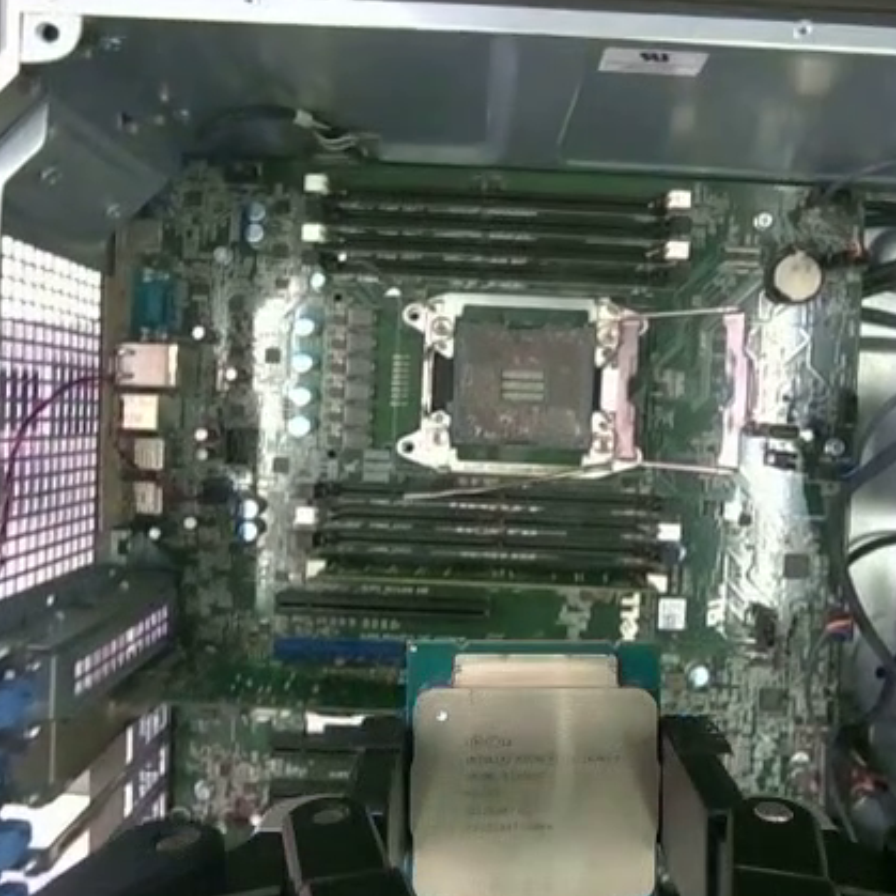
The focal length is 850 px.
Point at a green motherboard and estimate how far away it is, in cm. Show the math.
Position in the image: (458, 403)
Endpoints: (125, 491), (805, 491)
Size in the image = 805 - 125 = 680 px
Physical size ≈ 28.6 cm
Distance = focal length · physical size / size in the image = 850 · 28.6 / 680 = 35.8 cm
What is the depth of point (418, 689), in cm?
14.4
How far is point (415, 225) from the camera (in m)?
0.358
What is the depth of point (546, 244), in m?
0.359
